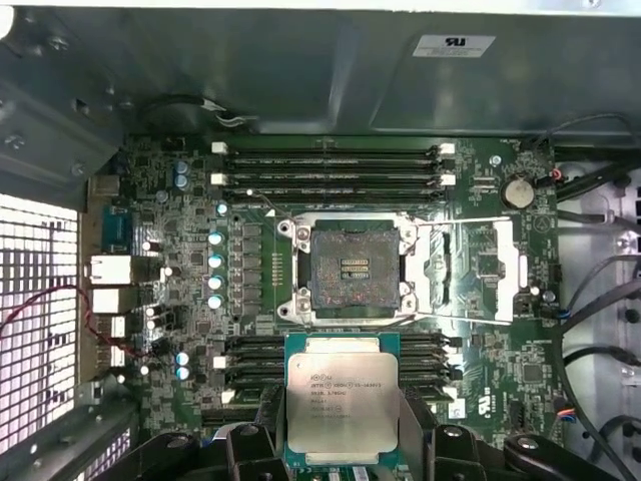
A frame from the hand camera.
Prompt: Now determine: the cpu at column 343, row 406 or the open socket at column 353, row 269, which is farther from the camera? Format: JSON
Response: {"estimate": "open socket"}

